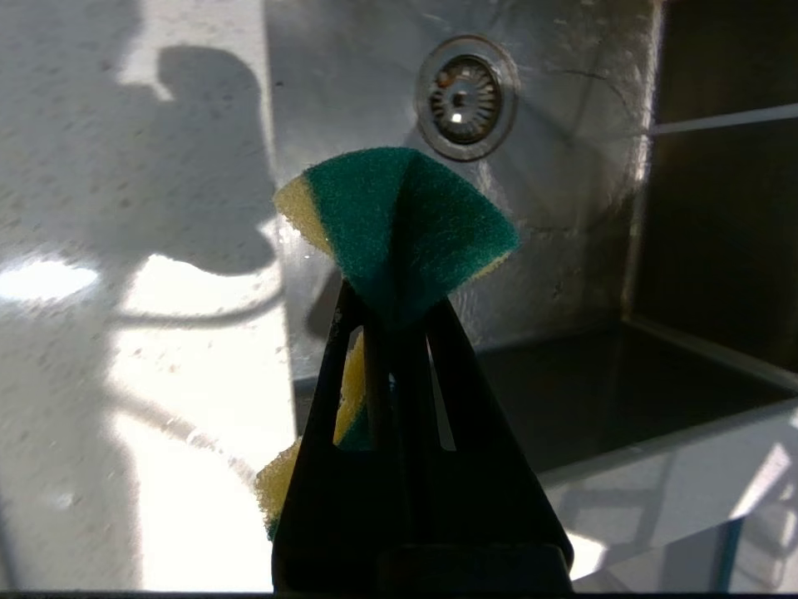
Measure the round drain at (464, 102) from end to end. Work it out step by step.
Real span: about 12.1 cm
Endpoints: (453, 159), (477, 37)
Span in the image = sqrt((477 - 453)^2 + (159 - 37)^2) = 124 px
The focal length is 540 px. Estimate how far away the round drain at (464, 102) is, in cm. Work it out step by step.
Distance = focal length * real span / span in the image = 540 * 12.1 / 124 = 52.7 cm
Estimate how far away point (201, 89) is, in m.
0.26
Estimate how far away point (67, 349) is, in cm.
26.3
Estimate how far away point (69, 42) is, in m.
0.23
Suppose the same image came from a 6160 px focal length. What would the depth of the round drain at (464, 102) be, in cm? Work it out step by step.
Distance = focal length * real span / span in the image = 6160 * 12.1 / 124 = 601.1 cm
